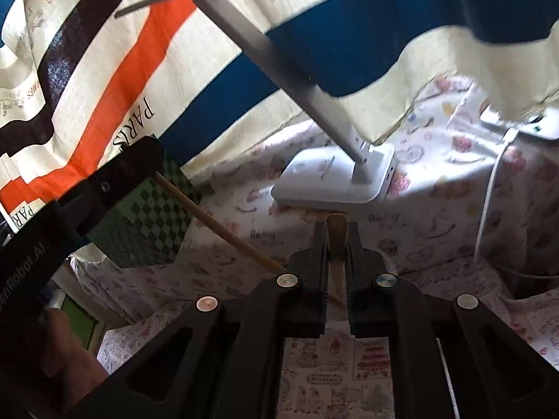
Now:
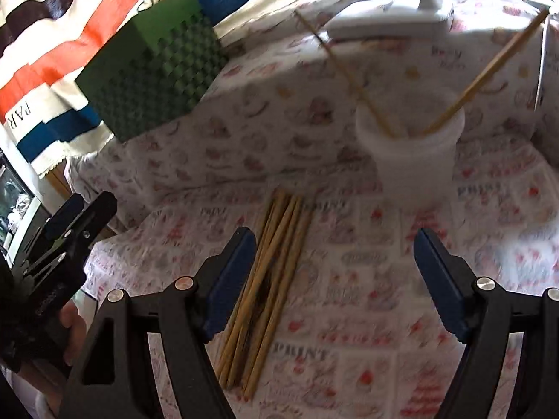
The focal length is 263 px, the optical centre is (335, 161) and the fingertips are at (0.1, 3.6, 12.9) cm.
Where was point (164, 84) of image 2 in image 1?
[146, 243]
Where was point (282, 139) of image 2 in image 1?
[253, 280]
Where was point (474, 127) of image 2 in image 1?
[427, 259]
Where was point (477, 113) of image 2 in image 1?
[428, 250]
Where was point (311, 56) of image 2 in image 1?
[264, 220]
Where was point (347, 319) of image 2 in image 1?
out of view
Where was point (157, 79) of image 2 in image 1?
[140, 238]
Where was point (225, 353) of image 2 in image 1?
out of view
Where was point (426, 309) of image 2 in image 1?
out of view
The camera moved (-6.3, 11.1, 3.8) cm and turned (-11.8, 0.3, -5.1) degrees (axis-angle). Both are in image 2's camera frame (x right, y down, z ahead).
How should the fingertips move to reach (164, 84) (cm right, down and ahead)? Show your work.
Same point in image 1: (146, 243)
Lens distortion: too large to triangulate
Estimated depth ≈ 23.0 cm
Right of the camera ≈ -18.4 cm
Down from the camera ≈ -8.3 cm
Offset = (right, down, depth) - fingertips = (-18.4, -8.3, 23.0) - (0.1, 3.6, 12.9) = (-18.5, -11.9, 10.1) cm
If I closed now, would that point be between the fingertips? no
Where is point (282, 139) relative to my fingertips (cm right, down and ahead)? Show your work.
Same point in image 1: (253, 280)
Lens distortion: too large to triangulate
Estimated depth ≈ 31.2 cm
Right of the camera = (x - centre x) · depth / focal length = (282 - 335) · 31.2 / 263 = -6.3 cm
Down from the camera = (y - centre y) · depth / focal length = (139 - 161) · 31.2 / 263 = -2.6 cm
Offset = (right, down, depth) - fingertips = (-6.3, -2.6, 31.2) - (0.1, 3.6, 12.9) = (-6.4, -6.2, 18.3) cm
If I closed now, would that point be between the fingertips? no
